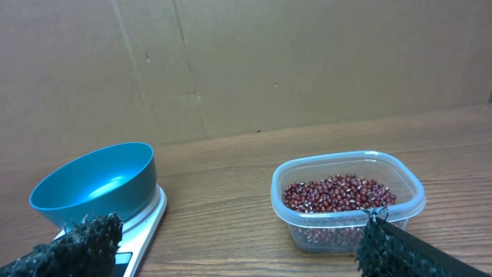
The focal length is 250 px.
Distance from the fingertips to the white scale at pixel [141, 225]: 12 in.
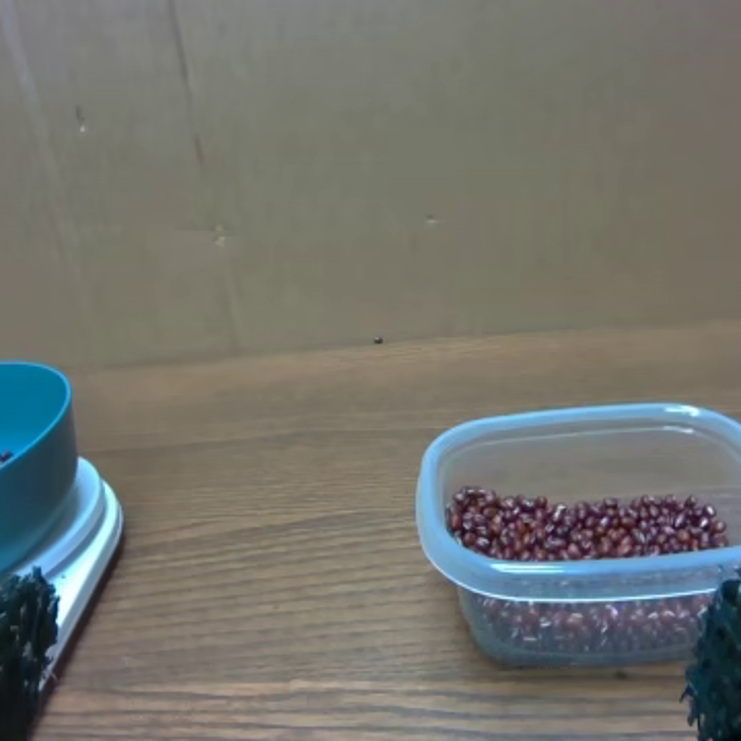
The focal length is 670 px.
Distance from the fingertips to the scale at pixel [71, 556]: 13 in.
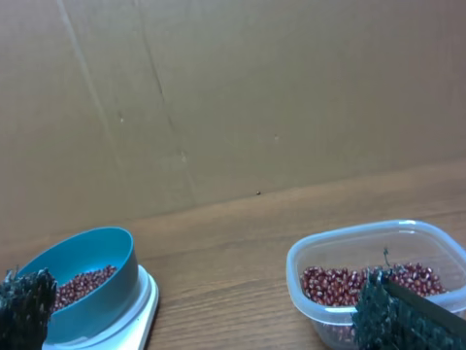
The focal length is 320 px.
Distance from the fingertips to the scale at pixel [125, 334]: 13 in.
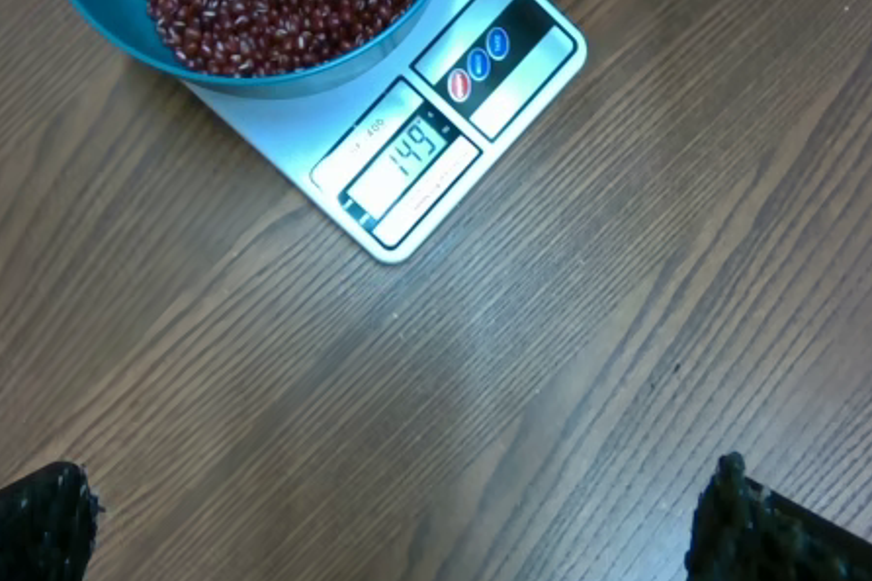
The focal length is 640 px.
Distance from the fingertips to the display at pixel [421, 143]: 9 in.
